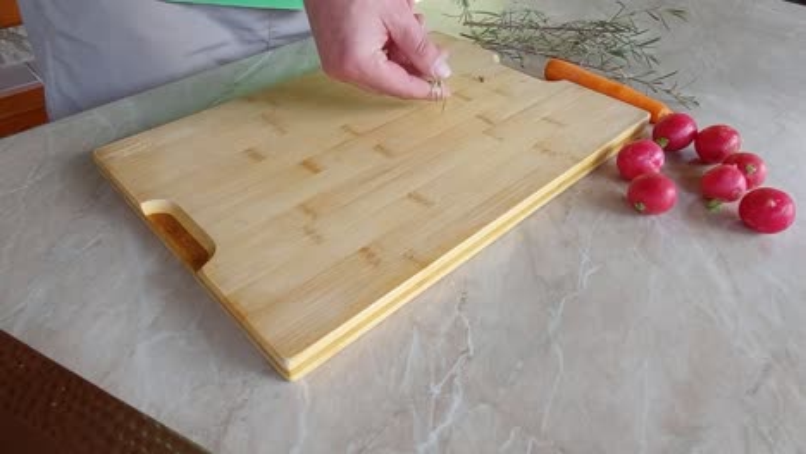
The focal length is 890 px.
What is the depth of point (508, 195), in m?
0.56
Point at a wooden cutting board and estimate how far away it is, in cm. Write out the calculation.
Location: (359, 190)
Opposite edges: (162, 236), (648, 117)
Size in the image = sqrt((648 - 162)^2 + (236 - 117)^2) = 500 px
True size: about 32.1 cm
Depth = focal length * true size / size in the image = 890 * 32.1 / 500 = 57.1 cm
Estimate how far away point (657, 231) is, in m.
0.57
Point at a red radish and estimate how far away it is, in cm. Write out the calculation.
Location: (767, 210)
Opposite edges: (739, 207), (794, 214)
Size in the image = sqrt((794 - 739)^2 + (214 - 207)^2) = 55 px
True size: about 3.5 cm
Depth = focal length * true size / size in the image = 890 * 3.5 / 55 = 56.6 cm
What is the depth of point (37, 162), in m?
0.61
